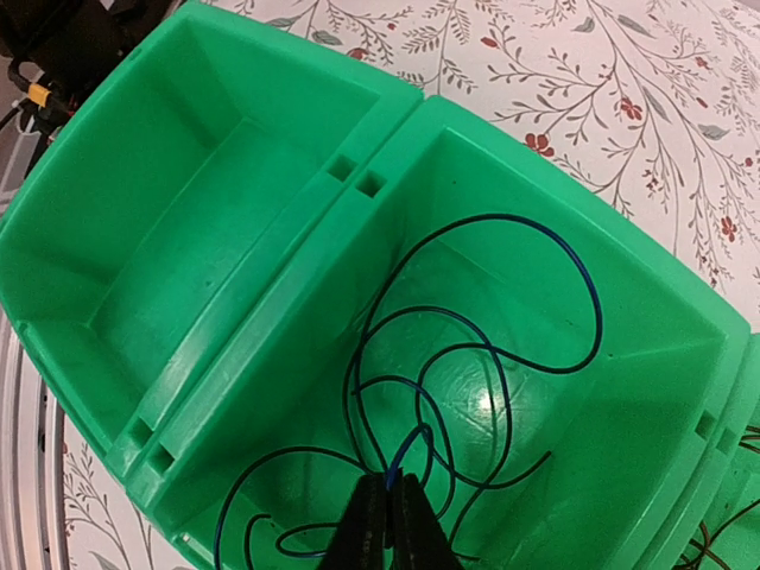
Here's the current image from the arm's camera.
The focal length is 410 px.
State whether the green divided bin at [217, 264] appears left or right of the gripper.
left

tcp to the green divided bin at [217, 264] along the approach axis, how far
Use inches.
about 4.2 inches

